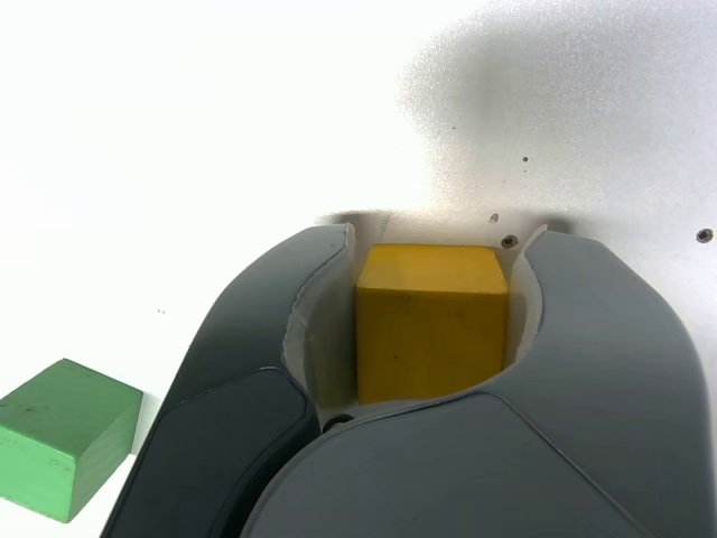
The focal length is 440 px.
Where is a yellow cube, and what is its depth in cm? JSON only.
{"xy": [433, 319], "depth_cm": 11.4}
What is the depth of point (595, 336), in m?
0.071
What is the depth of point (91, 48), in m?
0.144
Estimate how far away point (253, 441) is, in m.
0.064
